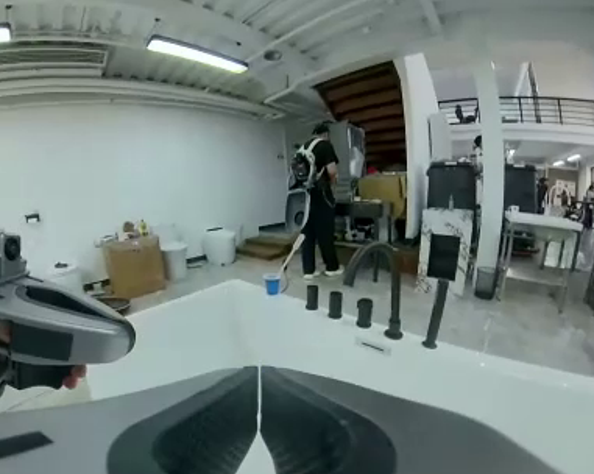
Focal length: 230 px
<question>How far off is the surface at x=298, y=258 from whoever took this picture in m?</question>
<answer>Around 3.44 m</answer>
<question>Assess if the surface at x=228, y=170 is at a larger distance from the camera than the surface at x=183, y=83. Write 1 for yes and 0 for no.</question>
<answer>1</answer>
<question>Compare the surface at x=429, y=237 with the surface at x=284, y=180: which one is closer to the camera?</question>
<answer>The surface at x=429, y=237</answer>
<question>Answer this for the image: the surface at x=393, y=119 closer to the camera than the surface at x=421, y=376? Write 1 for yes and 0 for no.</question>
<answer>0</answer>
